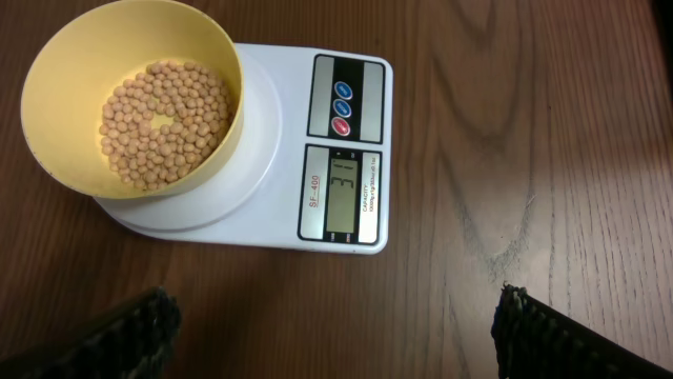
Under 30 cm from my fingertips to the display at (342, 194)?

yes

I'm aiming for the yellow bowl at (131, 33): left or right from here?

left

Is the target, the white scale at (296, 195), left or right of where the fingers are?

left

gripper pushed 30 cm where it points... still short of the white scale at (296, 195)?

no

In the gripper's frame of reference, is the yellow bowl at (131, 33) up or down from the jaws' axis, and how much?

up 67 mm

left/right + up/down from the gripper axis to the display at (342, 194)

right 3 mm; down 36 mm

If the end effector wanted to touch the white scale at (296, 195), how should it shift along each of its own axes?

left 29 mm; down 35 mm; forward 140 mm

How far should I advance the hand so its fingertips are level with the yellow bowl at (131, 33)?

about 163 mm

